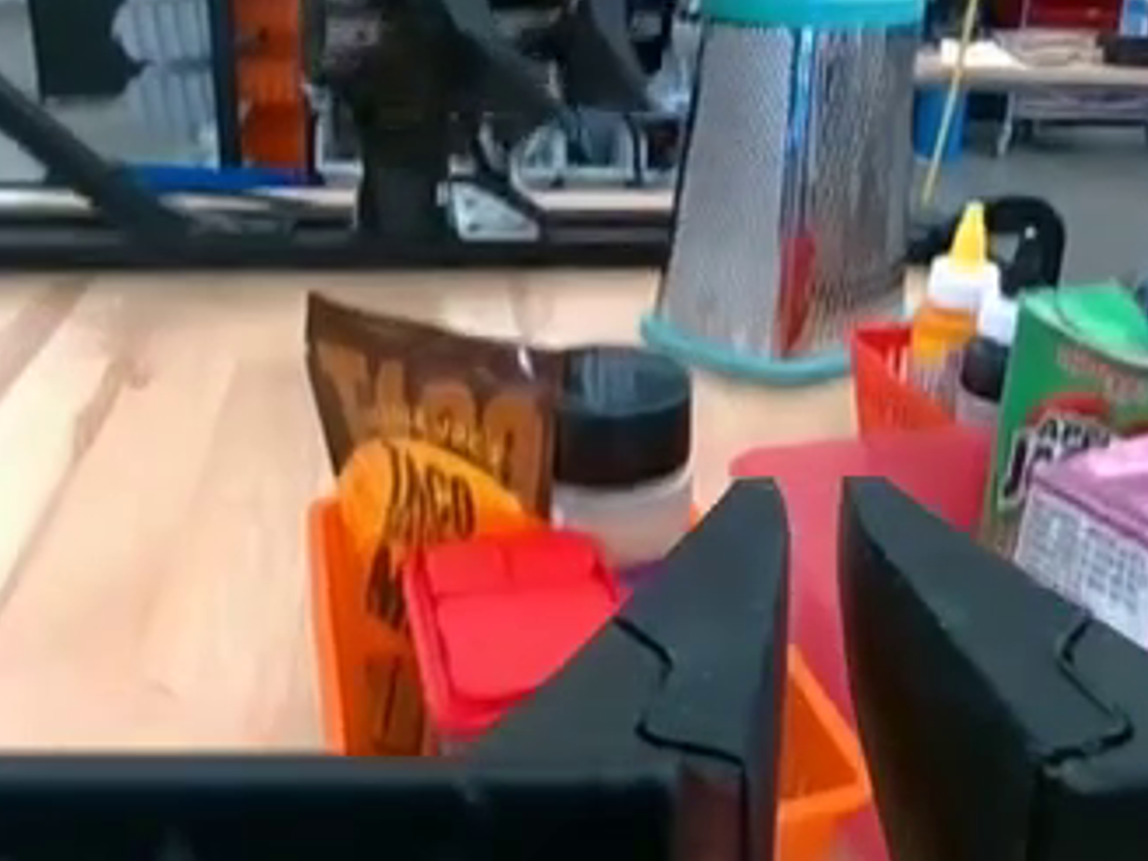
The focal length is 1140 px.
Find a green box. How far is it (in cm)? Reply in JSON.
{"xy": [1100, 411], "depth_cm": 34.0}
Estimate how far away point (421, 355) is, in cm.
28.7
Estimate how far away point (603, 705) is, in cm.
6.3
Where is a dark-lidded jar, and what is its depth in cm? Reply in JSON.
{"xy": [617, 421], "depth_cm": 27.8}
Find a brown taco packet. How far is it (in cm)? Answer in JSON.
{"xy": [428, 470], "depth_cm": 29.7}
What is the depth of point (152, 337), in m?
0.576
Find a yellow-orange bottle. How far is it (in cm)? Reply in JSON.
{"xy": [964, 295], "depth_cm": 45.0}
